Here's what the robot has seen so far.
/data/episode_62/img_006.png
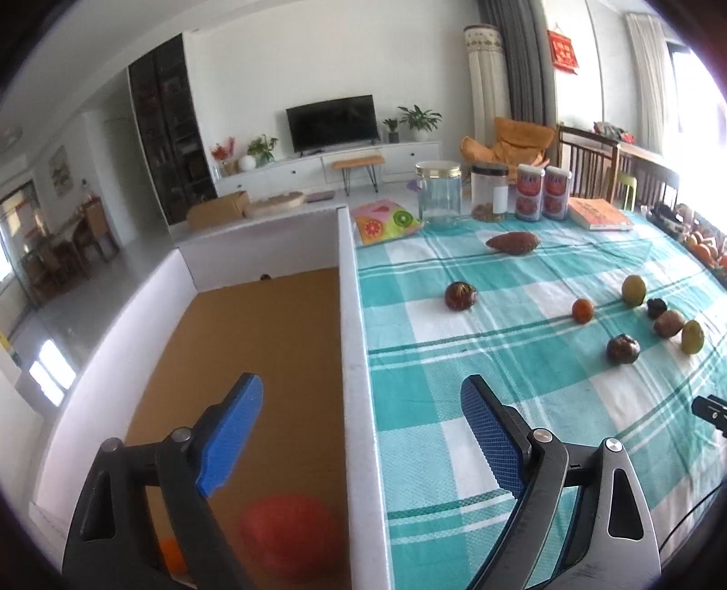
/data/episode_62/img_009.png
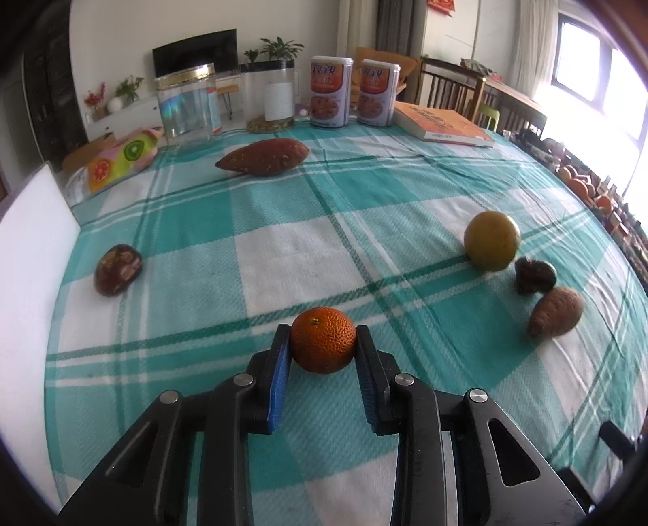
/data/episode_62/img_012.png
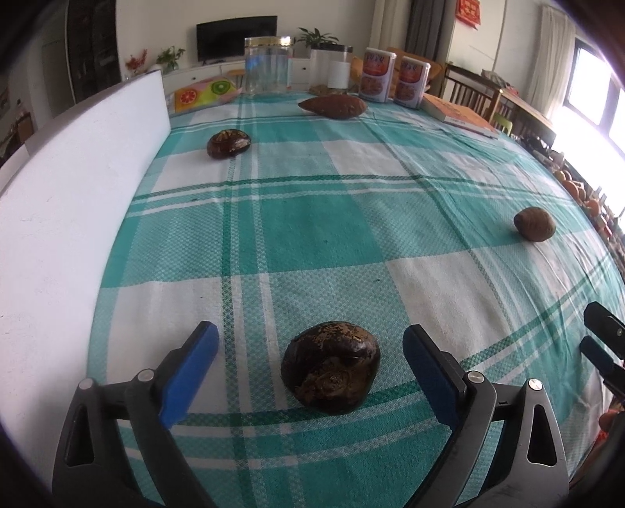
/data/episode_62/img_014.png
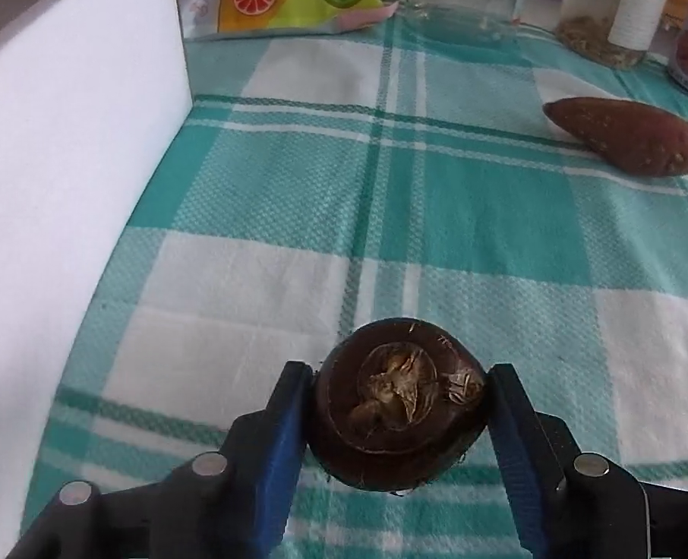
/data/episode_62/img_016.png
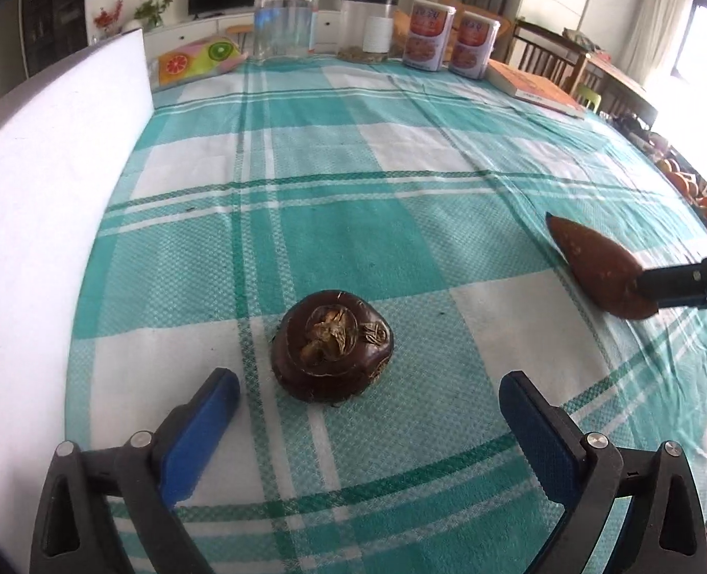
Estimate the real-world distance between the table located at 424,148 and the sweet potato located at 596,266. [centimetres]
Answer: About 16 cm
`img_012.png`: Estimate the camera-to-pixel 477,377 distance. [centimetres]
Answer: About 6 cm
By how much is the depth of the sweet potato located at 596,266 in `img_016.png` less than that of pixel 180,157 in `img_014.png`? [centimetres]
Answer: 7 cm
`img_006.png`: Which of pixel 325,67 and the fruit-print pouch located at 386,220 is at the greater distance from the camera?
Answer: Pixel 325,67
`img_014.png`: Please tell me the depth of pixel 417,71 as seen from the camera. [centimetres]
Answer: About 27 cm
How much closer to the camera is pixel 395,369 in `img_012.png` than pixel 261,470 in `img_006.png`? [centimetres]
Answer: 9 cm
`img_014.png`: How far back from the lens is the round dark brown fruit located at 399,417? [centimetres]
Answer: About 10 cm
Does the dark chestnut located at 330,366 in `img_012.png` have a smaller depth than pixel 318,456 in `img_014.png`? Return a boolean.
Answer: True
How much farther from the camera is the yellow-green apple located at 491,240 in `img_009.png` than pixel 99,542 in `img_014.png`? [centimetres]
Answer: 9 cm
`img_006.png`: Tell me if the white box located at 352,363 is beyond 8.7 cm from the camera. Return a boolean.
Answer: True
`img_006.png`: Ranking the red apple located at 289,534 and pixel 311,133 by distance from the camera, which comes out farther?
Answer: Pixel 311,133
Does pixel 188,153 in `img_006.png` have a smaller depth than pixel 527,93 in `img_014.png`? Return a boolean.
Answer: False
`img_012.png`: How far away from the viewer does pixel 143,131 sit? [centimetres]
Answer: About 19 cm
